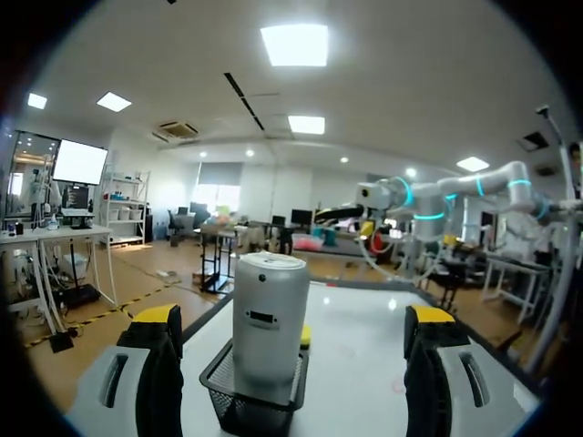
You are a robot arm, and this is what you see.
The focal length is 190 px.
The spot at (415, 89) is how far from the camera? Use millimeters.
approx. 1519 millimeters
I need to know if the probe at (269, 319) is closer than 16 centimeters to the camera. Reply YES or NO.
YES
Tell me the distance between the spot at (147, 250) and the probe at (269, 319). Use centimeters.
approx. 432.3 centimeters
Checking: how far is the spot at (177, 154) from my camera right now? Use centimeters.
approx. 440.1 centimeters
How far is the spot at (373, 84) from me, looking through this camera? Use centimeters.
approx. 169.0 centimeters
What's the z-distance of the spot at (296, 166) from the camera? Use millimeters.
approx. 5058 millimeters
